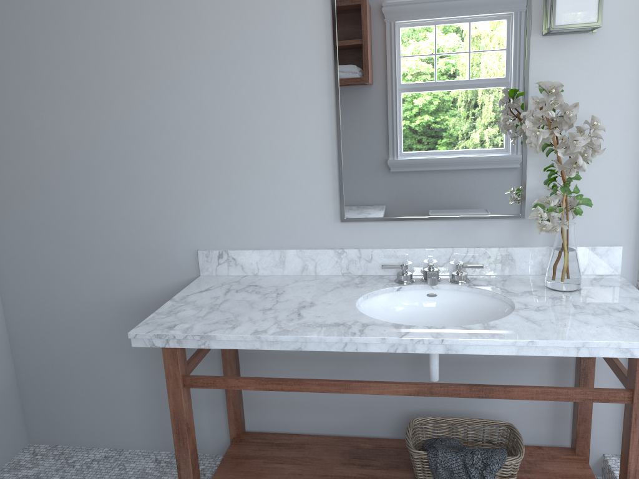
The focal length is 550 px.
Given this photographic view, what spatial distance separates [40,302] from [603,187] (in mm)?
2426

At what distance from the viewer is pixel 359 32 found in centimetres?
201

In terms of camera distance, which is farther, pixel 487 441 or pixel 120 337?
pixel 120 337

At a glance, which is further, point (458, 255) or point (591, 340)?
point (458, 255)

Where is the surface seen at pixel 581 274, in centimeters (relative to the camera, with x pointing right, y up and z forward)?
(99, -13, 209)

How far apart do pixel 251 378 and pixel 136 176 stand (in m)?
1.04

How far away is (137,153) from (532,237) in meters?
1.61

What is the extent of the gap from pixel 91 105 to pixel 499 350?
1.83m

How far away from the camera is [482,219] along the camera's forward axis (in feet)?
6.96

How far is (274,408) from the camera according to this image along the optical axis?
246cm

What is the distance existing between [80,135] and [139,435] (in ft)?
4.61

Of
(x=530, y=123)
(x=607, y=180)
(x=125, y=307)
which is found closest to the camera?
(x=530, y=123)

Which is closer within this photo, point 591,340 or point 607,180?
point 591,340

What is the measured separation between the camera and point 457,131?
2035mm

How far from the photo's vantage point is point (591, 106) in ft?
6.45

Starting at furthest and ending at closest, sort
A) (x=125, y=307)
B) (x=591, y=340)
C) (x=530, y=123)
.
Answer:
(x=125, y=307)
(x=530, y=123)
(x=591, y=340)

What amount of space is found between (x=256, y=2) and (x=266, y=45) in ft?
0.51

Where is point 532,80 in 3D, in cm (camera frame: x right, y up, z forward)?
(76, 57, 198)

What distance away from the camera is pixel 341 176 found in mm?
2142

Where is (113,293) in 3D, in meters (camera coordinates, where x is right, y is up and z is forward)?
(-0.92, -0.24, 2.47)

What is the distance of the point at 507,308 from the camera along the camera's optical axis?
188cm

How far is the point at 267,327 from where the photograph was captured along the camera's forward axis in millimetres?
1746

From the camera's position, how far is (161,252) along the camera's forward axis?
7.81 feet
